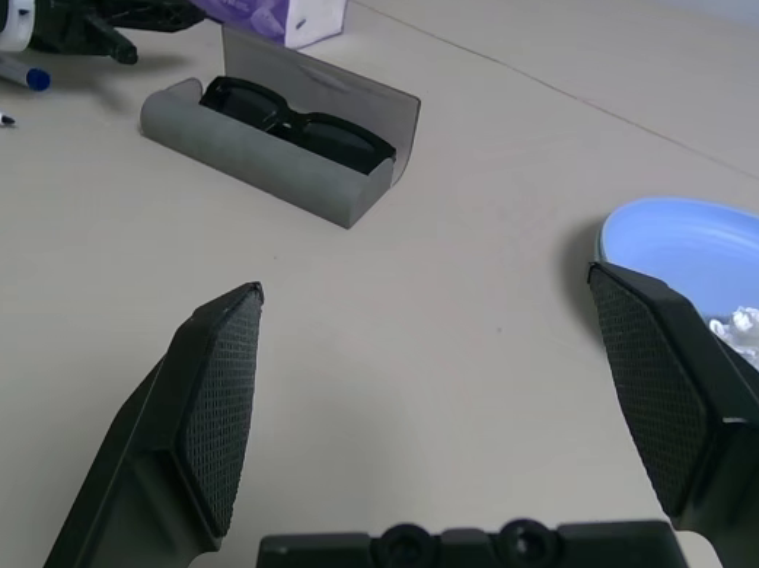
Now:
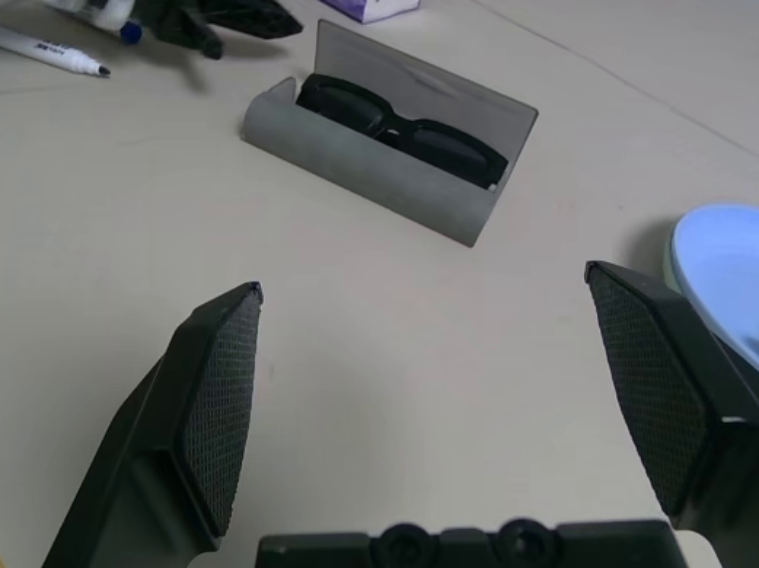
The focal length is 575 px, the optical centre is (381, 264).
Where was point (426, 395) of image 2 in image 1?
[352, 423]
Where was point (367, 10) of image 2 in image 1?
[289, 39]
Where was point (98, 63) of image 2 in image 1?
[0, 112]
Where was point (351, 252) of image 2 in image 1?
[272, 282]
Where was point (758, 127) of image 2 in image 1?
[686, 120]
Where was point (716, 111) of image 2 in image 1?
[644, 108]
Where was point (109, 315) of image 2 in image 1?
[6, 373]
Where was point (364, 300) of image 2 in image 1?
[286, 330]
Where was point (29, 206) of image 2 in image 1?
out of view
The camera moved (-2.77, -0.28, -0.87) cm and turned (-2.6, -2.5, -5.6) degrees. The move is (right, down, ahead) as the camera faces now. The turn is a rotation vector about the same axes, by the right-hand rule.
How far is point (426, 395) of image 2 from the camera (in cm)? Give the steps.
In image 1: (352, 423)
Lens distortion: small
With the camera's turn undone = (352, 423) rotated by (2.6, 2.5, 5.6) degrees = (363, 393)
Parallax in x = 363 − 426 = -63 px
Pixels from centre = 363 − 381 = -18 px
Depth = (focal length × move right − pixels from centre × move ahead) ÷ parallax = (575 × (-2.77) − (-18) × (-0.87)) ÷ (-63) = (-1592.75 − 15.66) ÷ (-63) = -1608.41 ÷ (-63) = 25.5 cm
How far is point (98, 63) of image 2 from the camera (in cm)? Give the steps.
In image 1: (0, 112)
Lens distortion: small
With the camera's turn undone = (0, 112) rotated by (2.6, 2.5, 5.6) degrees = (47, 53)
Parallax in x = 47 − 98 = -51 px
Pixels from centre = 47 − 381 = -334 px
Depth = (focal length × move right − pixels from centre × move ahead) ÷ parallax = (575 × (-2.77) − (-334) × (-0.87)) ÷ (-51) = (-1592.75 − 290.58) ÷ (-51) = -1883.33 ÷ (-51) = 36.9 cm
